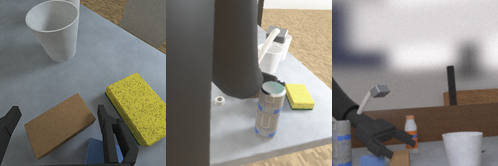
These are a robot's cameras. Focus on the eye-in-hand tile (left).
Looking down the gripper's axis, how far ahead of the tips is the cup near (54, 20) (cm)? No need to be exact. 17
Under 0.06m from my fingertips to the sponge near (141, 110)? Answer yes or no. No.
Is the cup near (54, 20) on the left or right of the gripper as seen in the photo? left
